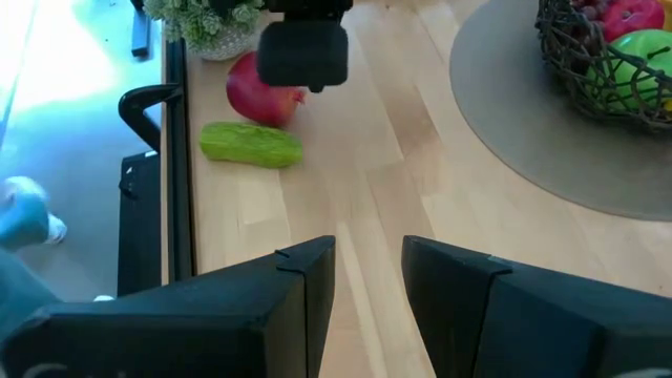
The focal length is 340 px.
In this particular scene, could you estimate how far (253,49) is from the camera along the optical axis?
1.591 feet

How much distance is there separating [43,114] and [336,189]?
1834mm

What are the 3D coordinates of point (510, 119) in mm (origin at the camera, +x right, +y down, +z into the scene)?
(200, -85, 393)

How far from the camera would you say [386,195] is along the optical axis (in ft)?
1.20

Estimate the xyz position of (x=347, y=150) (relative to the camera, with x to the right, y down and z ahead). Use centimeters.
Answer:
(1.0, -4.9, 39.7)

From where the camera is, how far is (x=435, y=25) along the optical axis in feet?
1.58

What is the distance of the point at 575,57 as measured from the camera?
33.0cm

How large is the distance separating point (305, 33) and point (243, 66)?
0.17m

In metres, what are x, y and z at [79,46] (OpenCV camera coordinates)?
(-1.375, -0.772, 1.780)

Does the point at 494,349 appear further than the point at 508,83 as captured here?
No

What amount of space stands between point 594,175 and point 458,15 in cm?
29.3

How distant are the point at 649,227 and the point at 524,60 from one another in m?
0.24

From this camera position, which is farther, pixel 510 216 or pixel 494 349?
pixel 510 216

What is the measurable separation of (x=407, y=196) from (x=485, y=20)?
0.30 meters

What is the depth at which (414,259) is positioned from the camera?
0.328 ft

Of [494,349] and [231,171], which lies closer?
[494,349]

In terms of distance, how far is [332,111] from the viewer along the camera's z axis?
42.5cm

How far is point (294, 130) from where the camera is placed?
1.367ft

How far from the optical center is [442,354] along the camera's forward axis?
8.3 cm

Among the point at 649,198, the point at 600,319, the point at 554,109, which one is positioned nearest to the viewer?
the point at 600,319

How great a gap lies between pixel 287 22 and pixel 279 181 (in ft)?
0.60

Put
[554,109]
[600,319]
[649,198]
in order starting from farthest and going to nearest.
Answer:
[554,109], [649,198], [600,319]

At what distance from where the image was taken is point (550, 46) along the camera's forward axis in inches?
14.55
